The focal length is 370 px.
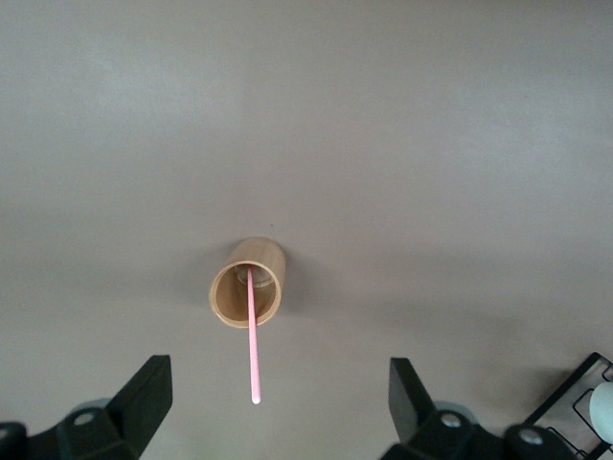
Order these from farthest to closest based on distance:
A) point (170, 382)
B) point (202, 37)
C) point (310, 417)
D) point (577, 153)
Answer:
point (310, 417), point (577, 153), point (202, 37), point (170, 382)

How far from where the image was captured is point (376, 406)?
1.935 feet

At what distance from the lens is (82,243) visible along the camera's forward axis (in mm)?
530

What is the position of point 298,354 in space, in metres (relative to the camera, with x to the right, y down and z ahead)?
(-0.016, 0.188, 0.569)

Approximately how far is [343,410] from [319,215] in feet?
1.046

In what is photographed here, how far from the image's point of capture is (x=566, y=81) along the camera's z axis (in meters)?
0.493

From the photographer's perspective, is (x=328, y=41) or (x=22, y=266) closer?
(x=328, y=41)

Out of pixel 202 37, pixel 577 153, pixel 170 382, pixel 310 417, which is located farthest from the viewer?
pixel 310 417

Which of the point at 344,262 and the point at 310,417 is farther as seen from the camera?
the point at 310,417

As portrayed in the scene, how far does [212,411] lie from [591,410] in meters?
0.568

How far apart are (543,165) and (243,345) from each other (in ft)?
1.665

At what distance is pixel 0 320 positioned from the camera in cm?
55.2

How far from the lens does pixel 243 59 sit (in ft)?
1.584

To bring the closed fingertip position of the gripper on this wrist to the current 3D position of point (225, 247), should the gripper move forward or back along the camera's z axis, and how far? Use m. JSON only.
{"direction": "forward", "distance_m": 0.370}

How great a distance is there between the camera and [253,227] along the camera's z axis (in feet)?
1.735

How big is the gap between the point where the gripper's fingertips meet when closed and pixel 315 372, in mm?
442

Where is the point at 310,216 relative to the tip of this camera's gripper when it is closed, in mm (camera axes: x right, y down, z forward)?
(14, -82, 363)

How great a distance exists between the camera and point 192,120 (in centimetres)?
49.8

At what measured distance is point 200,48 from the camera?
18.89 inches

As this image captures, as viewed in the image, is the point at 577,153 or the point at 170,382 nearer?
the point at 170,382

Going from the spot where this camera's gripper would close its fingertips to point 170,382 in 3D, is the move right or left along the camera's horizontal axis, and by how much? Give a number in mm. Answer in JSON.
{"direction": "left", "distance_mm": 47}

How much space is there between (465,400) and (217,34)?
2.139 feet

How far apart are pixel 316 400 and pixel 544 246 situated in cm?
41.7

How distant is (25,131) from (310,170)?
391mm

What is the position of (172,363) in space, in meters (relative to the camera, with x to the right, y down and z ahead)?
(-0.210, 0.205, 0.571)

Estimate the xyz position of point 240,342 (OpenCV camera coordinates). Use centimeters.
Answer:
(-10.3, 16.9, 56.4)

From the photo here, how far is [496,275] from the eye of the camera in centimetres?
54.7
